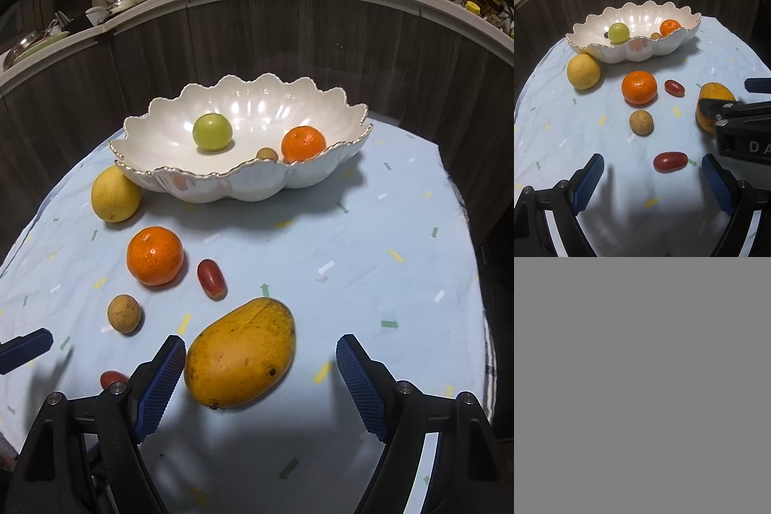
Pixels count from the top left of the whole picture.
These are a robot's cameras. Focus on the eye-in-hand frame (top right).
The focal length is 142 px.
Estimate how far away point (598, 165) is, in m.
0.102
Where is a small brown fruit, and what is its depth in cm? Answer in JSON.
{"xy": [656, 35], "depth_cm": 25.0}
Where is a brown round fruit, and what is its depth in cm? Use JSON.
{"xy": [641, 121], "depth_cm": 14.6}
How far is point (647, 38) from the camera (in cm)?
16.2
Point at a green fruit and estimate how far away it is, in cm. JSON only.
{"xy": [619, 32], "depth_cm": 24.9}
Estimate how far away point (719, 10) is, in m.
0.514
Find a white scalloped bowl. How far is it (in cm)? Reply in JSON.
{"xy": [666, 48], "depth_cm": 20.1}
